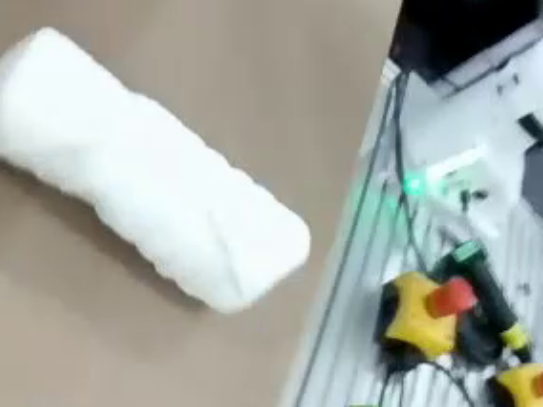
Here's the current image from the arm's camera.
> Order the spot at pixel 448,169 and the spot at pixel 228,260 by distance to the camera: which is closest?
the spot at pixel 228,260
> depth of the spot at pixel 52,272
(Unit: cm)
39.3 centimetres
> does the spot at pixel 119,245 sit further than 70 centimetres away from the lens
no
